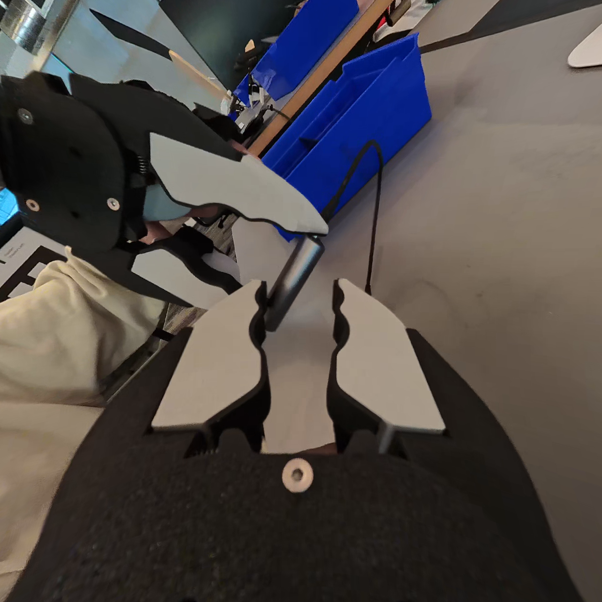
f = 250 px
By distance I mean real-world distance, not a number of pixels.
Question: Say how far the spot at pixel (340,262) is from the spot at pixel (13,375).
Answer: 0.433 m

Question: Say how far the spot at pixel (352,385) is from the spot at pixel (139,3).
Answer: 5.626 m

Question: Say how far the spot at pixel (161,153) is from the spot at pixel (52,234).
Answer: 0.078 m

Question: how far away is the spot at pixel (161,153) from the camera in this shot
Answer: 0.114 m

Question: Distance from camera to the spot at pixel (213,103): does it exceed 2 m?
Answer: yep

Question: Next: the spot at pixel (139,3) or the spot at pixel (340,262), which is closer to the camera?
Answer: the spot at pixel (340,262)

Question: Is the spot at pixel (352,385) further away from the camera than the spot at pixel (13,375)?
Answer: nope

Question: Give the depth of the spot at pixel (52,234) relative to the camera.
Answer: 0.133 m

